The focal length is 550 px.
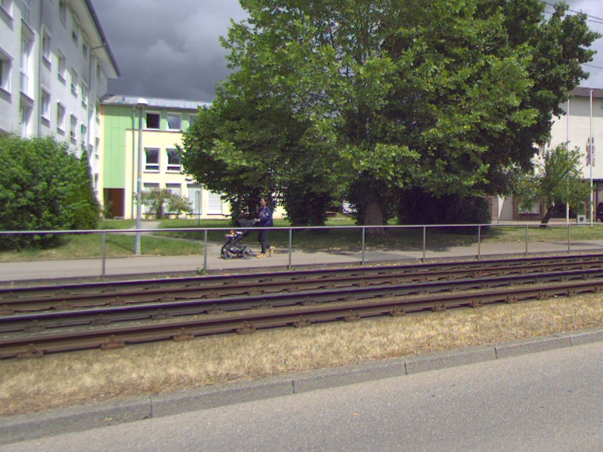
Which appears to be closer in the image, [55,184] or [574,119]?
[55,184]

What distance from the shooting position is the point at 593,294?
28.0 feet

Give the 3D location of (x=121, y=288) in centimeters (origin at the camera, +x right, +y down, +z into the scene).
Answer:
(-287, 96, 973)

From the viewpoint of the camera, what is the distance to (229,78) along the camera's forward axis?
63.7 ft

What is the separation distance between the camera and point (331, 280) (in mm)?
11186

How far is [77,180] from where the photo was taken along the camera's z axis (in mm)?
19824

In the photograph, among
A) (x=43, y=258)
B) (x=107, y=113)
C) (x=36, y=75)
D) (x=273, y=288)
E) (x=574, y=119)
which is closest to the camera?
(x=273, y=288)

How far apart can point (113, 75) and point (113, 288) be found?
45.4 metres

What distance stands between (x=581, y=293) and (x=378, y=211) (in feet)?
40.8

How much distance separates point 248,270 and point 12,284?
412 centimetres

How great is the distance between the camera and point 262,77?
19.6 metres

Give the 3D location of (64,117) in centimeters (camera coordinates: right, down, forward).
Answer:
(-1294, -589, 3324)

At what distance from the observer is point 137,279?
11.3m

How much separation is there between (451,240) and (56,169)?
41.6 feet

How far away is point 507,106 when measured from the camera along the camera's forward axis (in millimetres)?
18607

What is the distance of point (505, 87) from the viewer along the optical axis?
1650cm

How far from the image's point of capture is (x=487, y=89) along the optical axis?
17060 millimetres

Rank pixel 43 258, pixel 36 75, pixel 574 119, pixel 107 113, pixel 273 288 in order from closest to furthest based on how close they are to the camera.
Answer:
1. pixel 273 288
2. pixel 43 258
3. pixel 36 75
4. pixel 107 113
5. pixel 574 119

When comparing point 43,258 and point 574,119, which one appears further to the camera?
point 574,119

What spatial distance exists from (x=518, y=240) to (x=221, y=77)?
12.1 m

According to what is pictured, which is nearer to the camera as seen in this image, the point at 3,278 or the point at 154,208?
the point at 3,278

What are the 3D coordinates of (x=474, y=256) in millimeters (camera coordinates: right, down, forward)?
(4960, 847, 15422)

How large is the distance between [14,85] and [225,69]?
26.1 feet
